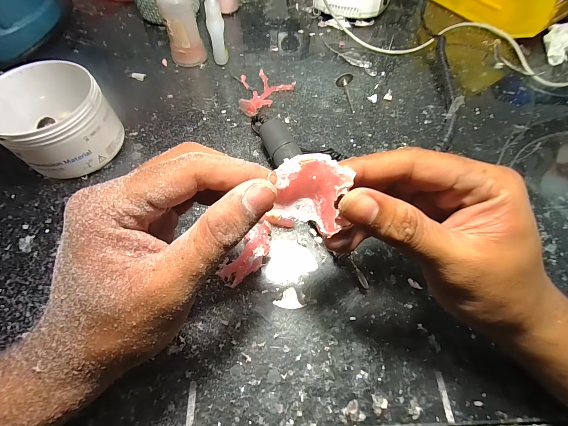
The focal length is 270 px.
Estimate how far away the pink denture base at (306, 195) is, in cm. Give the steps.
Opposite edges: (321, 153), (303, 221)
True size ~ 3.5 cm
Apparent size = sqrt((321 - 303)**2 + (221 - 153)**2) = 70 px
Depth = focal length * true size / apparent size = 270 * 3.5 / 70 = 13.5 cm
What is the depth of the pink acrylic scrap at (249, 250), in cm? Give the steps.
Opposite edges: (270, 225), (223, 280)
True size ~ 5.8 cm
Apparent size = sqrt((270 - 223)**2 + (280 - 225)**2) = 72 px
Depth = focal length * true size / apparent size = 270 * 5.8 / 72 = 21.8 cm
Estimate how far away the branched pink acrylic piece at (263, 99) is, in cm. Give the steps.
Opposite edges: (242, 82), (295, 82)
True size ~ 6.1 cm
Apparent size = 295 - 242 = 53 px
Depth = focal length * true size / apparent size = 270 * 6.1 / 53 = 31.1 cm
